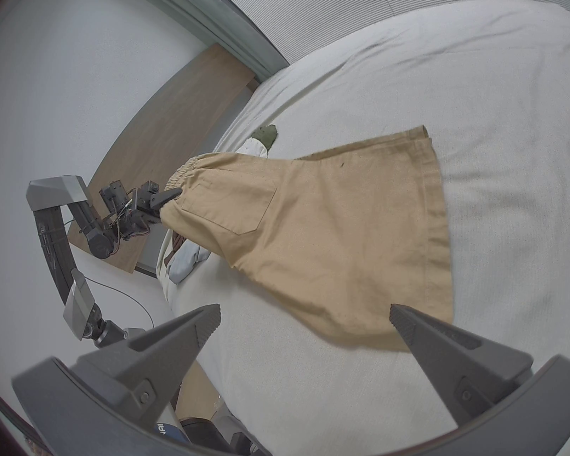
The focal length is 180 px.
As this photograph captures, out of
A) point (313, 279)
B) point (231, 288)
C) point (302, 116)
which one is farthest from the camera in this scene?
point (302, 116)

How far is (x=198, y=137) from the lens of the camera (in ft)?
3.10

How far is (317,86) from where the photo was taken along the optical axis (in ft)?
1.57

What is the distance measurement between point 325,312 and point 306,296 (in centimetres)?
3.0

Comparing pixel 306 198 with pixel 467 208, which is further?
pixel 306 198

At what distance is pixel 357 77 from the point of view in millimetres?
359

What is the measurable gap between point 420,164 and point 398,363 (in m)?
0.22

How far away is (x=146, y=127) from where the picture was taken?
77.1 centimetres

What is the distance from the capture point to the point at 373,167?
0.758ft

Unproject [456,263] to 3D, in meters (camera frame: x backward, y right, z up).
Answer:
(-0.127, 0.158, -0.037)

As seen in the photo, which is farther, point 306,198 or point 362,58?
point 362,58

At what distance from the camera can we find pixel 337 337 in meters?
0.18

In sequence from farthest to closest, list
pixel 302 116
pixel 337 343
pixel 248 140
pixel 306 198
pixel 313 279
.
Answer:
pixel 248 140 → pixel 302 116 → pixel 306 198 → pixel 313 279 → pixel 337 343

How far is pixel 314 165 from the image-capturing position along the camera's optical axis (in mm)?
309

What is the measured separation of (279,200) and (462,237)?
0.25 meters

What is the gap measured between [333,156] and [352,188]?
0.266 ft

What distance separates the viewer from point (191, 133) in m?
0.92

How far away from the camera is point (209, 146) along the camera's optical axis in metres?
1.00

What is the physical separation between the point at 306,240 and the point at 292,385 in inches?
7.51

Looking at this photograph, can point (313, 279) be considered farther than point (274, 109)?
No

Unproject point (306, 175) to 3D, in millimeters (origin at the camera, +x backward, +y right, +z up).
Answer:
(-306, 35, 90)

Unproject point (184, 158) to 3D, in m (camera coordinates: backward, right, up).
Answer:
(-0.913, -0.563, 0.374)

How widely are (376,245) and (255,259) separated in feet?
0.56
